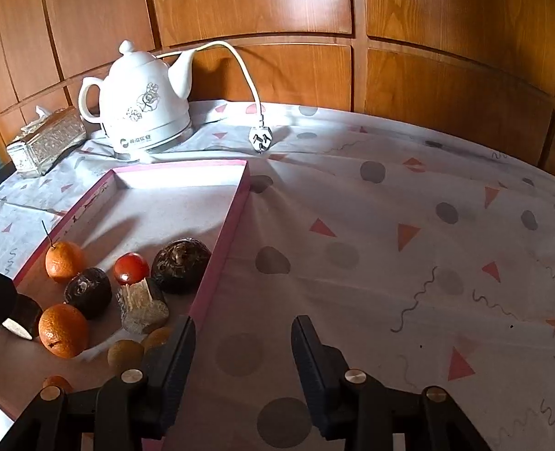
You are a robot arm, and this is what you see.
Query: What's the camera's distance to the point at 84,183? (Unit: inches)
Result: 14.3
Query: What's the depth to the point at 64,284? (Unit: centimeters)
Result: 20.3
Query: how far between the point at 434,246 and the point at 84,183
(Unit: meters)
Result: 0.476
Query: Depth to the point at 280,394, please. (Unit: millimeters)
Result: 144
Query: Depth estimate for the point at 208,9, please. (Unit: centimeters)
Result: 38.8
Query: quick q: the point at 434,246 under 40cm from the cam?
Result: yep
